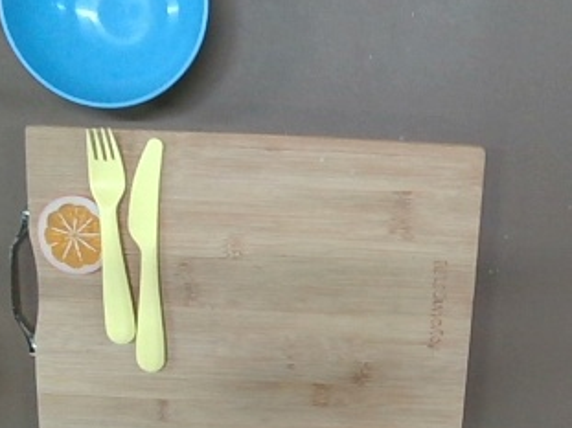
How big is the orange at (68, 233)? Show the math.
Actual size ≈ 5.5 cm
Endpoints: (68, 197), (68, 272)
Size in the image = 272 − 197 = 75 px
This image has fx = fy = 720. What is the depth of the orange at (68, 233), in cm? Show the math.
Depth = focal length × actual size ÷ size in the image = 720 × 5.5 ÷ 75 = 52.8 cm
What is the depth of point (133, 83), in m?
0.479
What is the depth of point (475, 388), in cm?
55.6
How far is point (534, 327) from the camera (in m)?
0.547
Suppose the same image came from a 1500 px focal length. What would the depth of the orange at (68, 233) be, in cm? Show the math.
Depth = focal length × actual size ÷ size in the image = 1500 × 5.5 ÷ 75 = 110.0 cm
